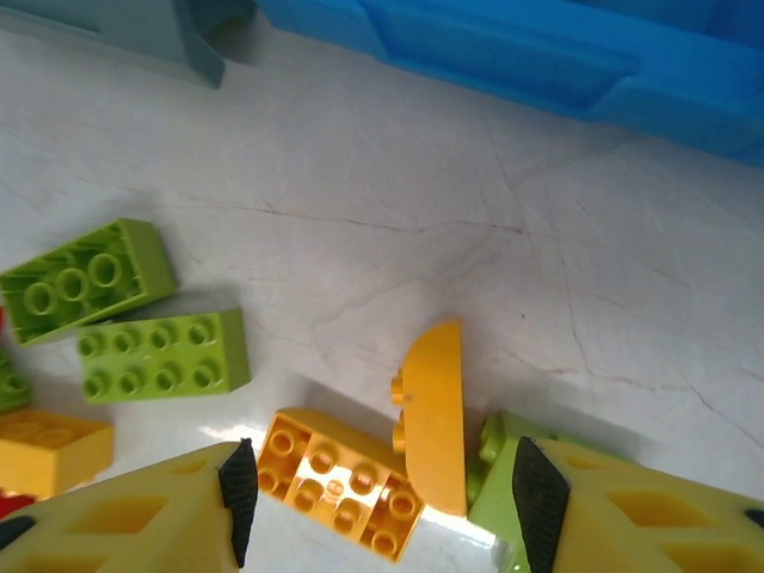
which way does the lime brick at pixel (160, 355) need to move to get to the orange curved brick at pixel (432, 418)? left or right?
right
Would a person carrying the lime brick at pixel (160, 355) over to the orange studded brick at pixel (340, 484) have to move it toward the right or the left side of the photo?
right
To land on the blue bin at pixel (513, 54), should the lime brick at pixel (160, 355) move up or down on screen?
up
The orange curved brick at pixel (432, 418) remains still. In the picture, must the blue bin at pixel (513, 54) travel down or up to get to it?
down
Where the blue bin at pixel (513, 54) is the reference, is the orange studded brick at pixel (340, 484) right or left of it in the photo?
left
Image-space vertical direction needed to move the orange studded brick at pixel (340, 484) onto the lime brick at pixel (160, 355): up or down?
up
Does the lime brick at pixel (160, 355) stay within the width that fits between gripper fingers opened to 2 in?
Yes
